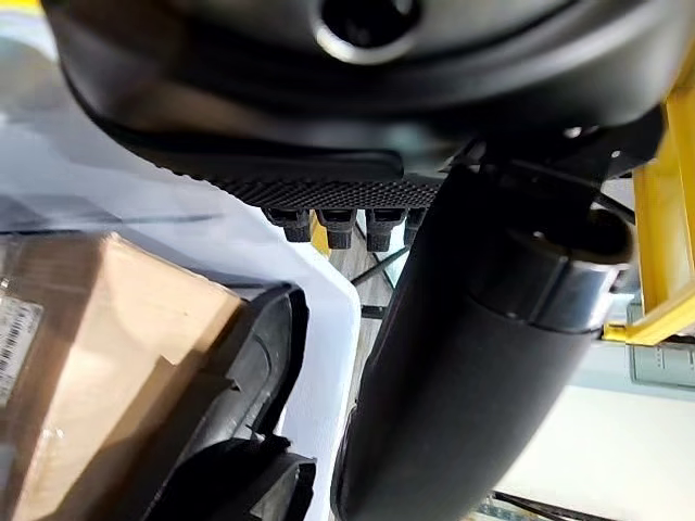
> Compare the depth of point column 291, row 356 and point column 197, row 167; which is closer to the camera?
point column 197, row 167
> Is point column 130, row 366 nearer to the camera than point column 270, row 377, or the other way round?
point column 130, row 366
> How distant is point column 384, row 356 from point column 291, row 356 in cm? Digits only.
35.0
> Find the depth of point column 384, row 356. (in cm) Digits only.
7.3
> Point column 382, row 369 — depth in cm? Digits only.
7.4
> Find out if point column 395, row 176 is farther than 3 centimetres from the camera
Yes.
> how far is it point column 197, row 167 to point column 130, row 366
(in cm) Digits only.
23.8
> Say how far point column 382, row 369 is from point column 395, row 176. (in cm) Digits only.
4.2
